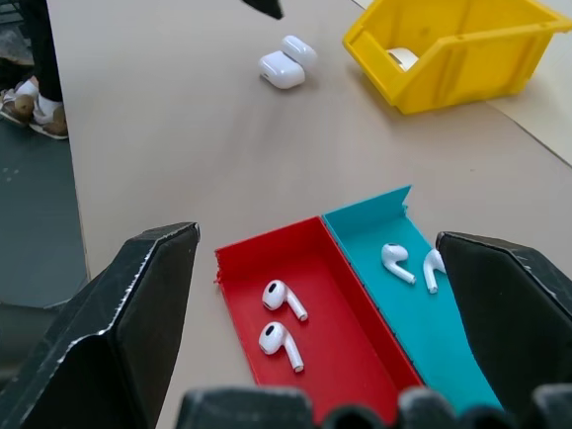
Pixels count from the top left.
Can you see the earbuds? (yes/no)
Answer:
Yes
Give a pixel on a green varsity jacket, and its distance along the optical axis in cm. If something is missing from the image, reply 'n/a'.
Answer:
n/a
